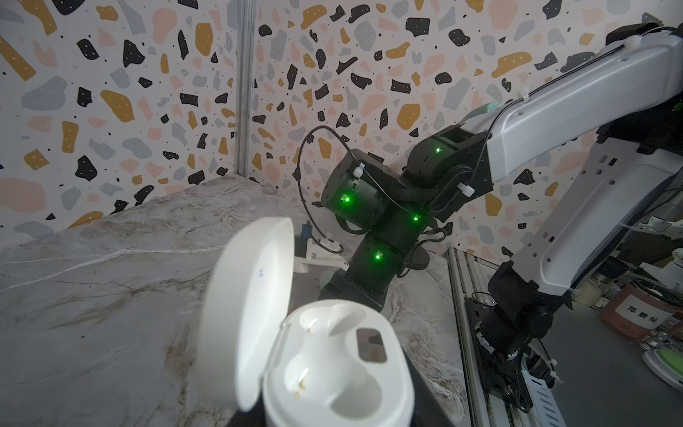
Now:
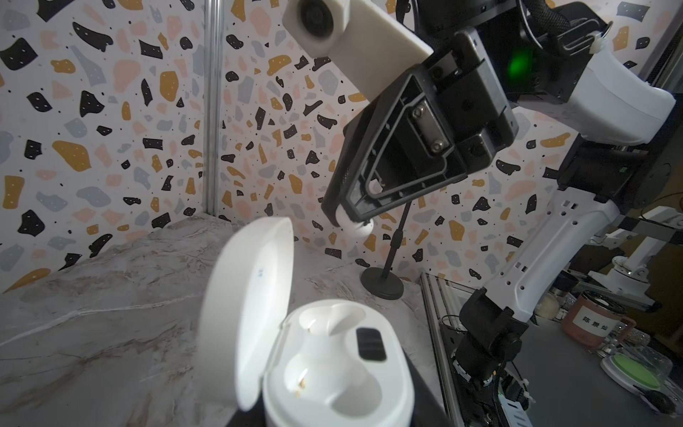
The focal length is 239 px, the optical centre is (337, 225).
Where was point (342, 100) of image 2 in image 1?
[378, 57]
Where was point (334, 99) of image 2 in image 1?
[370, 55]
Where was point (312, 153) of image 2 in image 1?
[343, 115]
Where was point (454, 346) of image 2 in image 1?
[479, 319]
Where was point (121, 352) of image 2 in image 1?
[164, 288]
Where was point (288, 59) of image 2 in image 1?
[323, 10]
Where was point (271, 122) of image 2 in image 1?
[303, 81]
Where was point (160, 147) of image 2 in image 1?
[195, 104]
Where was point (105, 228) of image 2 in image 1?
[147, 180]
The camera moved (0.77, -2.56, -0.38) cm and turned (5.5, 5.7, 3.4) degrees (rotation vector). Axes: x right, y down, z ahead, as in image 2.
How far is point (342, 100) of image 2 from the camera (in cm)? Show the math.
Same point in image 1: (378, 57)
Lens distortion: small, but non-square pixels can throw off triangulation
Estimated depth: about 65.6 cm
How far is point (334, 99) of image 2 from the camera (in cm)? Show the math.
Same point in image 1: (370, 55)
Lens distortion: small, but non-square pixels can throw off triangulation
Estimated depth: about 65.8 cm
